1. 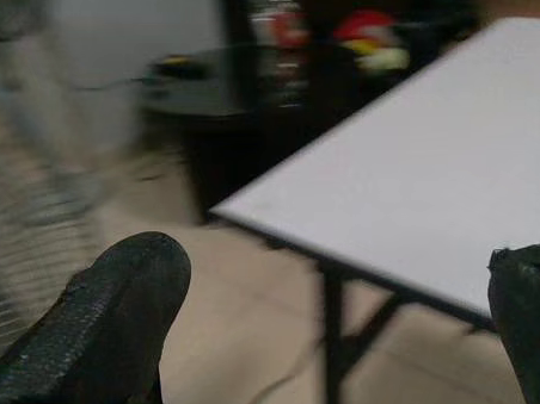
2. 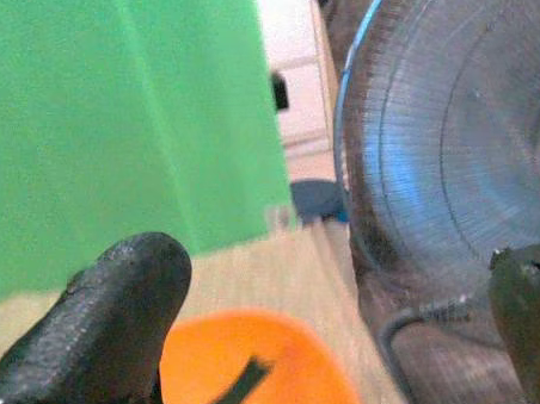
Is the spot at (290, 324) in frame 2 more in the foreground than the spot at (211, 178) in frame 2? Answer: yep
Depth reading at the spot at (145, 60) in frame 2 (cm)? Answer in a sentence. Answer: The distance between the lens and the spot at (145, 60) in frame 2 is 38 centimeters.
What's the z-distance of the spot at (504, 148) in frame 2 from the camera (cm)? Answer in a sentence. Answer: Relative to the camera, the spot at (504, 148) in frame 2 sits at a depth of 39 centimeters.
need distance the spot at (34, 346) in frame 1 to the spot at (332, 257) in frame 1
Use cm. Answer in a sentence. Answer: The direct distance between the spot at (34, 346) in frame 1 and the spot at (332, 257) in frame 1 works out to 27 centimeters.
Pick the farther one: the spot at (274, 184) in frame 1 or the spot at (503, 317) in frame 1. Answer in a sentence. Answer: In terms of distance to the camera, between the spot at (274, 184) in frame 1 and the spot at (503, 317) in frame 1 the larger belongs to the spot at (274, 184) in frame 1.
